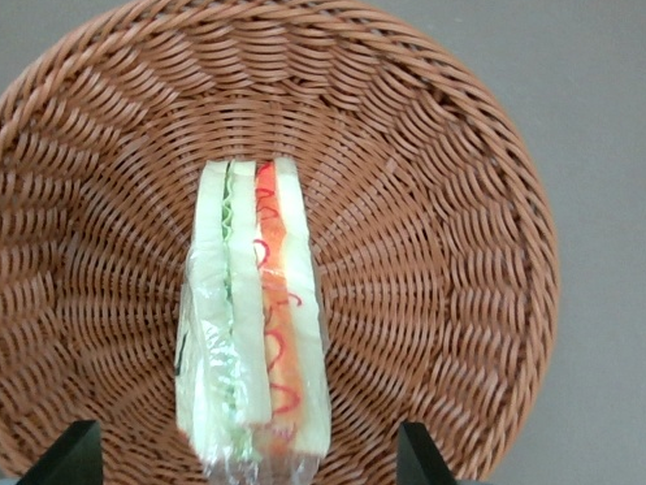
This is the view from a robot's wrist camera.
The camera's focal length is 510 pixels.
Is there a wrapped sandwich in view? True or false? true
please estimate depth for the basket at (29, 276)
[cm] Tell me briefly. About 25.3 centimetres.
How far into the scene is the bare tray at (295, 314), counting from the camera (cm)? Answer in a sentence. I can't spot any bare tray.
